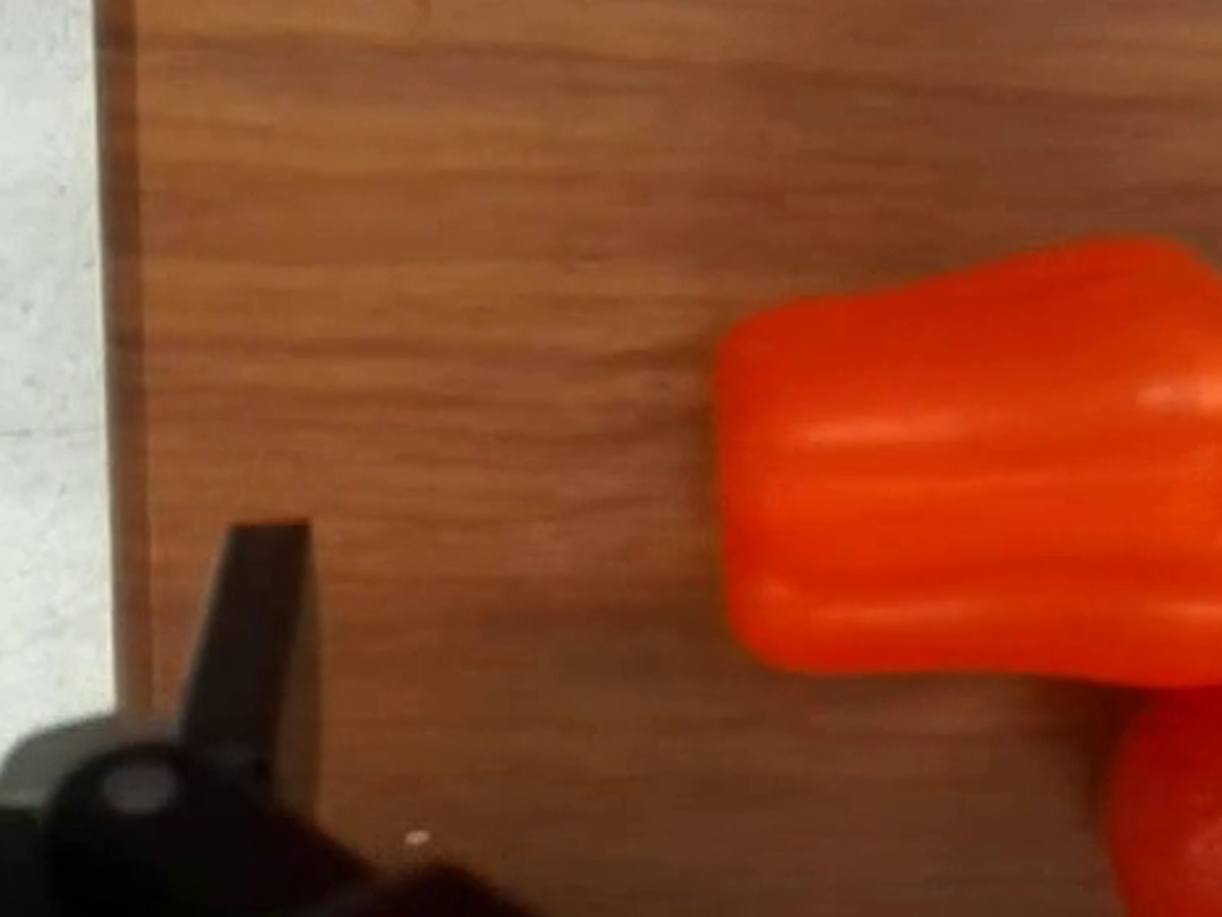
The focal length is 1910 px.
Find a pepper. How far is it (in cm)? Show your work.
Location: (1017, 466)
Endpoints: (1058, 246), (1058, 675)
Size in the image = 675 - 246 = 429 px
True size ≈ 4.4 cm
Distance = focal length · true size / size in the image = 1910 · 4.4 / 429 = 19.6 cm
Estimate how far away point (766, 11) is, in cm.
22.3
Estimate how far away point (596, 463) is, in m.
0.231
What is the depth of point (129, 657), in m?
0.240
